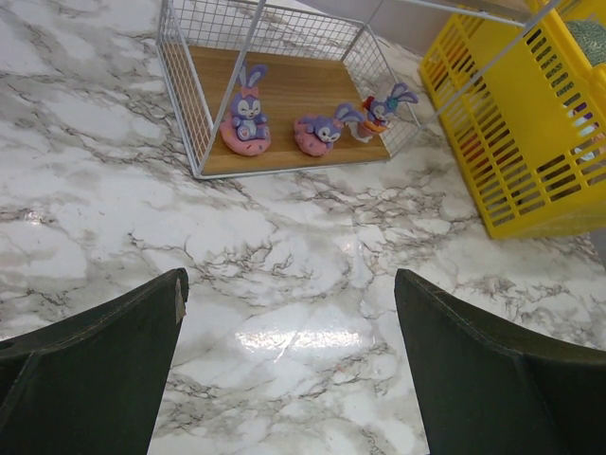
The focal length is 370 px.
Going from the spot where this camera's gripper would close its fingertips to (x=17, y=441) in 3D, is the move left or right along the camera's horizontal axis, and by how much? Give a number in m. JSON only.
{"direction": "left", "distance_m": 0.047}

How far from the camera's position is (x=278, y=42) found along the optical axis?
1.894 ft

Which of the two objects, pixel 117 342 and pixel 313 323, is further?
pixel 313 323

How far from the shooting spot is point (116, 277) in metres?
0.336

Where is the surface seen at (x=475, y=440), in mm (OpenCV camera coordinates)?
(36, 45, 78)

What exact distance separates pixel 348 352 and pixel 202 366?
0.522ft

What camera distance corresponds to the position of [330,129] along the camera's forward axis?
1.465ft

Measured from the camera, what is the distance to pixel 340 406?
378 mm

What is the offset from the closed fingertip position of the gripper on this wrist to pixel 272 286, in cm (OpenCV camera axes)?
(-2.9, 4.0, 25.0)

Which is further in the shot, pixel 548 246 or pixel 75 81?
pixel 548 246

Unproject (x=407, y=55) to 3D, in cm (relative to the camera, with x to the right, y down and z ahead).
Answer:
(20.5, -35.5, 74.1)

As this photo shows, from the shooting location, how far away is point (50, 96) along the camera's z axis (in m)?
0.379

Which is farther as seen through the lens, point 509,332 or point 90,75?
point 90,75

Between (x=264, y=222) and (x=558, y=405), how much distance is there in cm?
38.7

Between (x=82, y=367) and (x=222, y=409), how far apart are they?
0.912ft

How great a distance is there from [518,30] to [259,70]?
1.290 feet

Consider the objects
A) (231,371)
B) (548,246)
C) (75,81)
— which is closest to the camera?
(231,371)

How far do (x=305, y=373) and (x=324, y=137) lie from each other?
0.892 feet

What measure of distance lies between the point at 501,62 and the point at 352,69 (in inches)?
9.10

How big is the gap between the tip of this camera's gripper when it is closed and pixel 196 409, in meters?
0.236

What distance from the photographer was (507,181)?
560mm

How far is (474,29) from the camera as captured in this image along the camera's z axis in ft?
1.953

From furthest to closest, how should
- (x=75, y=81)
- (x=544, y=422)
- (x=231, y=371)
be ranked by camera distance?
(x=75, y=81) → (x=231, y=371) → (x=544, y=422)

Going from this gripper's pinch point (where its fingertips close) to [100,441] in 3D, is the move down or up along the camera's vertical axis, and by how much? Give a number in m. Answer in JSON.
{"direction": "down", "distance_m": 0.033}

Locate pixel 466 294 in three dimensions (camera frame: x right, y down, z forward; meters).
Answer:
(0.229, 0.089, 0.526)

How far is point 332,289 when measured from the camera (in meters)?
0.432

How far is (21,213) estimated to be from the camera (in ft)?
1.061
